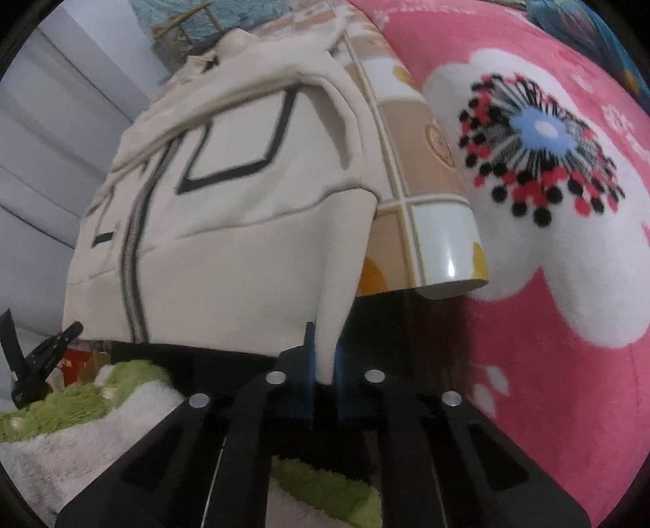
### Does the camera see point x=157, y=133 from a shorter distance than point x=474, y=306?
nope

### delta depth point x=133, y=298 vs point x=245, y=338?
5.0 centimetres

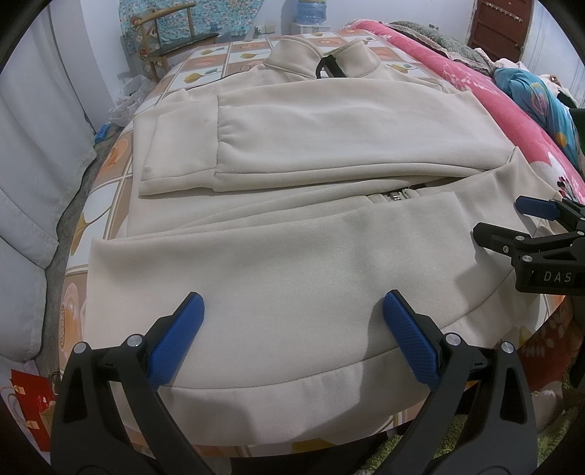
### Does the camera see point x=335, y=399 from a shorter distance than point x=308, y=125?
yep

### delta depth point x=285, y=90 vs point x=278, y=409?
11.5 centimetres

